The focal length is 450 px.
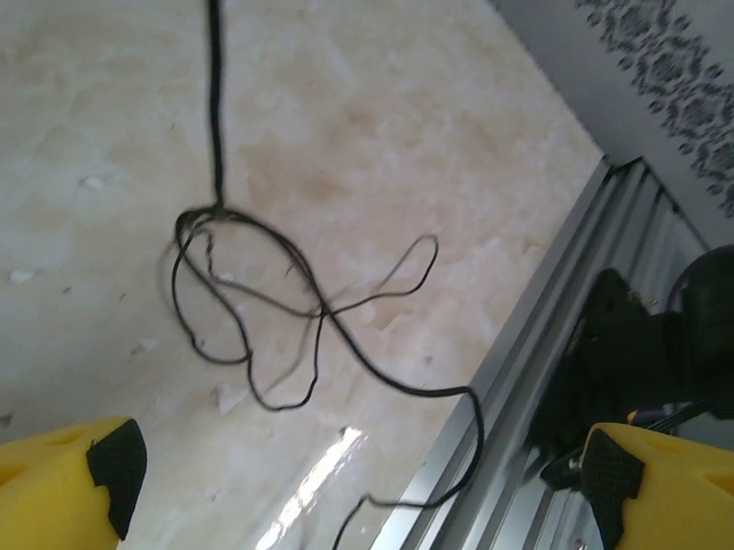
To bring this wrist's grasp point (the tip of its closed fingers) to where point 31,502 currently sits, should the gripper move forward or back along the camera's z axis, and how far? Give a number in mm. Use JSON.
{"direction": "back", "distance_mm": 29}

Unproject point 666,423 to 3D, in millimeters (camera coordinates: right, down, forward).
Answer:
(206, 97, 299)

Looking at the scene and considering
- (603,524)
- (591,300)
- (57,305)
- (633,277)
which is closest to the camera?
(603,524)

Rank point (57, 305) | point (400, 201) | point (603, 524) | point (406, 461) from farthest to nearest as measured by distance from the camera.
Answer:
point (400, 201) → point (406, 461) → point (57, 305) → point (603, 524)

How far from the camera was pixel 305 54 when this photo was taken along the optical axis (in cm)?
30.0

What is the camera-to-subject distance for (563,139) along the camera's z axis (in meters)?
0.45

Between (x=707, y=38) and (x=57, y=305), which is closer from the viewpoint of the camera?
(x=57, y=305)

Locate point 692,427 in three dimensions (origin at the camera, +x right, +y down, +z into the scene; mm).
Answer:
(305, 137, 408)

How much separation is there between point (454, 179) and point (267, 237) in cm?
16.4

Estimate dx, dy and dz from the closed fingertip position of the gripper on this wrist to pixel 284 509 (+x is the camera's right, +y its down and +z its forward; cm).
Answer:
(-3.4, 7.0, 10.8)

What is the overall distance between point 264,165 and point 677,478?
23.3 centimetres

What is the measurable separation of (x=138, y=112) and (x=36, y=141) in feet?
0.16

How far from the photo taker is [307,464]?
0.21 metres

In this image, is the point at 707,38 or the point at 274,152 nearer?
the point at 274,152

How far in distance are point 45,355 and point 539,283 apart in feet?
1.05

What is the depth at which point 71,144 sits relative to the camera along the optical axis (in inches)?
8.02

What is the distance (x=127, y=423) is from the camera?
9.0 centimetres

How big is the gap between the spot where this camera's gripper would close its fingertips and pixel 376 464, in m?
0.15

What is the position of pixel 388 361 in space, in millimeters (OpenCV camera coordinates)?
(16, 47, 256)

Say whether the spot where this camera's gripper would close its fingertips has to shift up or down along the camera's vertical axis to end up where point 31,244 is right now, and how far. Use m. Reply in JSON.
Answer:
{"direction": "up", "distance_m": 0.048}

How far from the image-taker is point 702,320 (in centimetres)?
26.2

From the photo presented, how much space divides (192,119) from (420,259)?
157 millimetres

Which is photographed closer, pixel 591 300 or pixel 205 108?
pixel 205 108

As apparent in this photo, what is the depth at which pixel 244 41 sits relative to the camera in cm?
27.6

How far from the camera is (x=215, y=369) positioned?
0.675 feet

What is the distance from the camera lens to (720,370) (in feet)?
0.82

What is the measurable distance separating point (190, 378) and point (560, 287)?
0.29 meters
